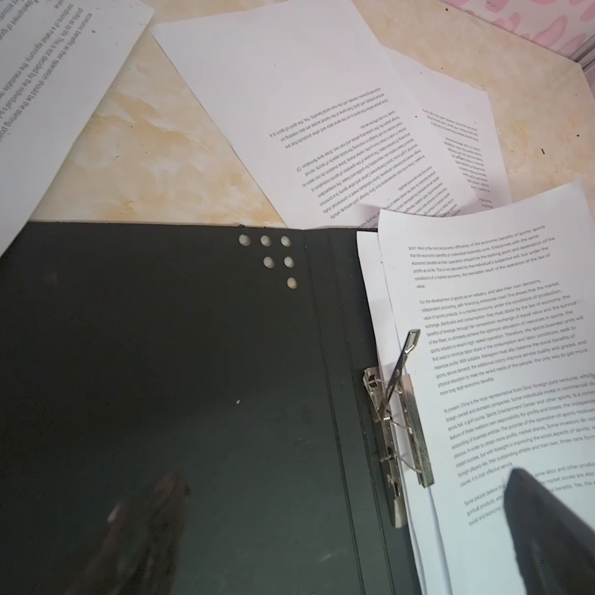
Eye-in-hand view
Input: Splitting the image down the middle, would the left piece hold less or more of the black folder located at (x=132, y=354) than the right piece?
Output: More
Input: Suppose someone nudged the black folder located at (x=132, y=354) closer to the gripper. In the camera's view, would it shift left or right?
Output: Right
